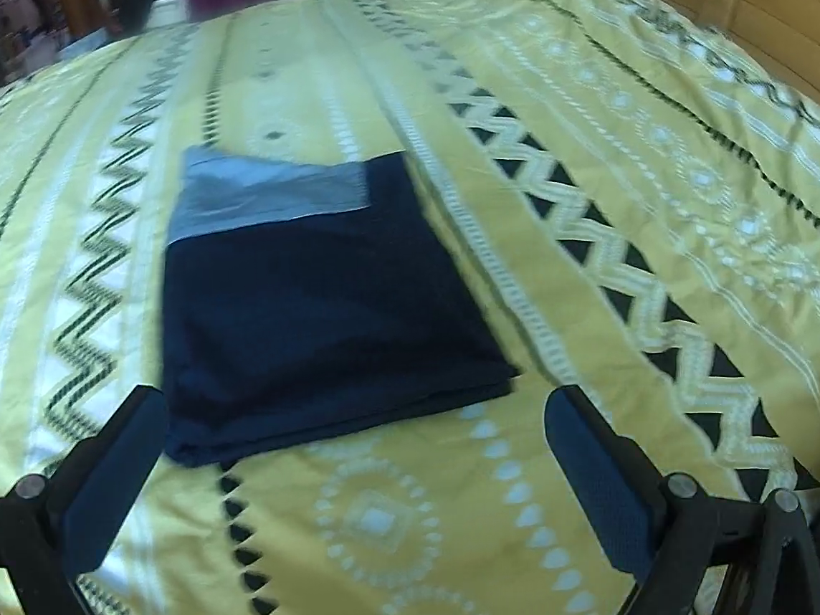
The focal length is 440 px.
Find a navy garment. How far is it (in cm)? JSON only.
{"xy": [314, 327], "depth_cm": 33.3}
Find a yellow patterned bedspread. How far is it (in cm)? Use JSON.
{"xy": [664, 231], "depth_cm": 41.7}
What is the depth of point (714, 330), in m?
0.323
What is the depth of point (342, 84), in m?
0.663
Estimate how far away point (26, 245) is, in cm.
45.5
